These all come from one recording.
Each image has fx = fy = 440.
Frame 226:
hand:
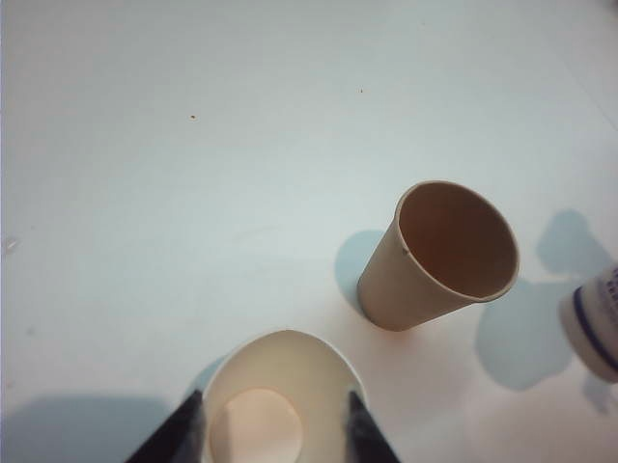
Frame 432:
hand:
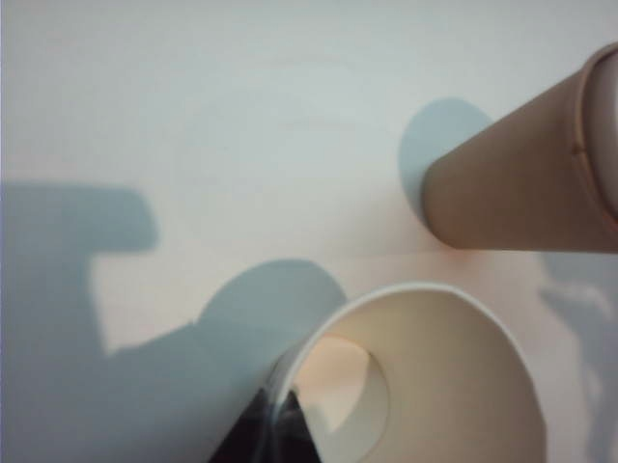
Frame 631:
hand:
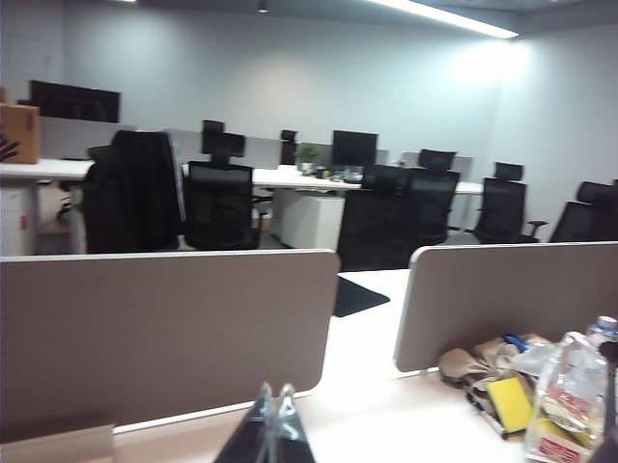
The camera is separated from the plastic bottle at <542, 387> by 36.0 inches.
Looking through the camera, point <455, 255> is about 40.7 inches away.
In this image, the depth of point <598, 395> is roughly 35.5 inches.
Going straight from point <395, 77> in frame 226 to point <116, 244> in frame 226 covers 12.4 inches.
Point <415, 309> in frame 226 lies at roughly 10.1 inches from the camera.
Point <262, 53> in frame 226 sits 16.3 inches from the camera.
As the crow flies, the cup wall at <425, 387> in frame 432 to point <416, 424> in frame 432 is 0.6 inches.
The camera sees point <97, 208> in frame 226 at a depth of 11.6 inches.
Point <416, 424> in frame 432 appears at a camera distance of 6.1 inches.
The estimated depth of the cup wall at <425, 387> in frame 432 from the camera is 5.9 inches.
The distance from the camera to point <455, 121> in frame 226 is 17.3 inches.
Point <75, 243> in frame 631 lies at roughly 131.0 inches from the camera.
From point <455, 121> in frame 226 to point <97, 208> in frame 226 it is 13.2 inches.
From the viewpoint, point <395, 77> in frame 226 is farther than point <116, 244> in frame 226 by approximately 6.4 inches.
